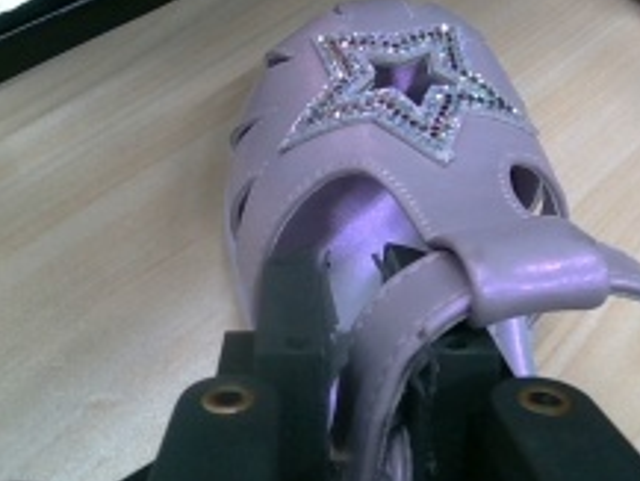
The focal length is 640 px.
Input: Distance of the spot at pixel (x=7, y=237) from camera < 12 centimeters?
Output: No
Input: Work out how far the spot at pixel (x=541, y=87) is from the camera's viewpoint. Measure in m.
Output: I'd estimate 0.203 meters.
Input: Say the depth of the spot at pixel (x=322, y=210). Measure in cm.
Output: It's about 10.6 centimeters away.
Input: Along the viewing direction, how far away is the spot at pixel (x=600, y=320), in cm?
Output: It's about 16.2 centimeters away.
